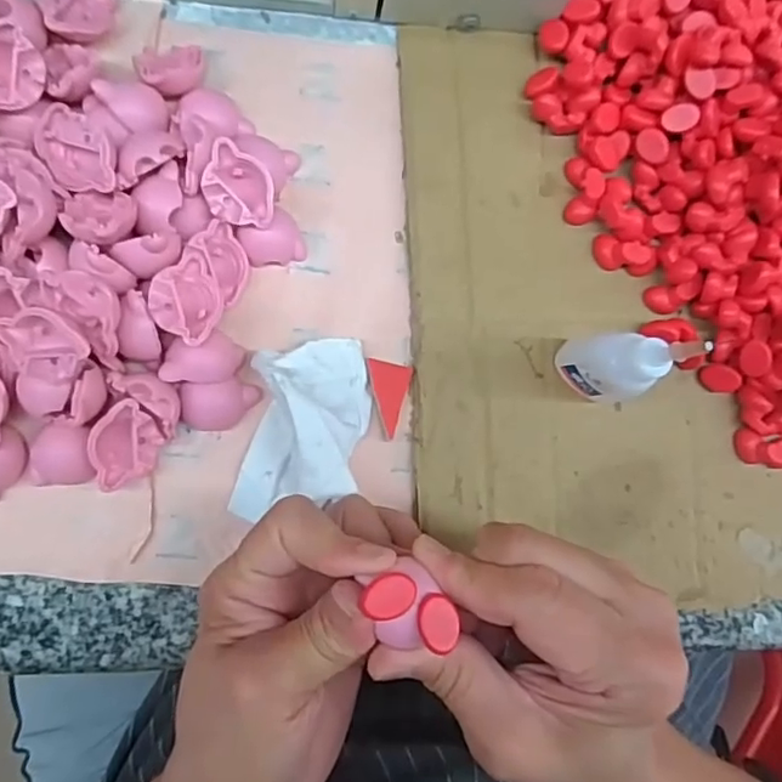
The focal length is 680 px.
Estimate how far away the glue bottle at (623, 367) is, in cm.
27.9
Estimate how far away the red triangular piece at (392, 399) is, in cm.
30.6
